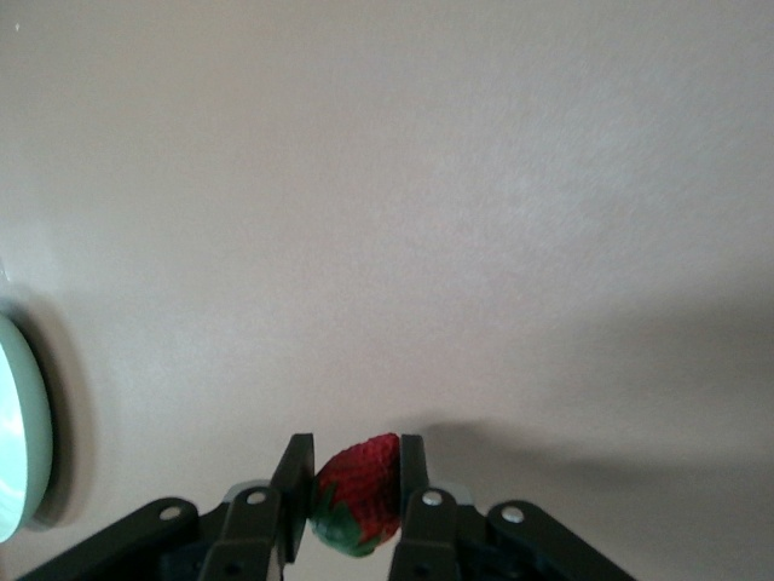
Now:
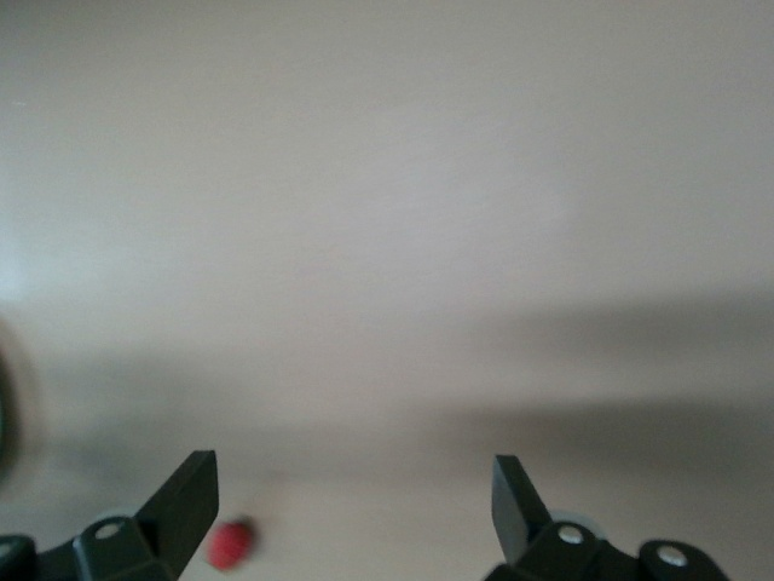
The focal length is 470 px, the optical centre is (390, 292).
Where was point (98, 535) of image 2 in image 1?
on the gripper
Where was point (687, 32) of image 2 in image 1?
out of view
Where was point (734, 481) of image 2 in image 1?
out of view
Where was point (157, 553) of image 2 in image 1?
on the gripper
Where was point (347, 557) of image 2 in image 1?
hidden
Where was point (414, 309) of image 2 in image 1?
out of view
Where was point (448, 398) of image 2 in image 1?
[704, 119]
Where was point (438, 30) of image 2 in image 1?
out of view
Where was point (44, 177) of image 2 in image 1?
[50, 86]
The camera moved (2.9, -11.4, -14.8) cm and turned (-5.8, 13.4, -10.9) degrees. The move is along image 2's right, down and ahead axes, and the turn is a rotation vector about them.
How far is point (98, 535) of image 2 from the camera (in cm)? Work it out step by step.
In image 1: it moves with the camera, so can't triangulate
Estimated depth ≈ 10.1 cm
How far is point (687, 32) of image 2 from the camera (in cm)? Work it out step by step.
In image 1: out of view, so can't triangulate
Estimated depth ≈ 23.5 cm
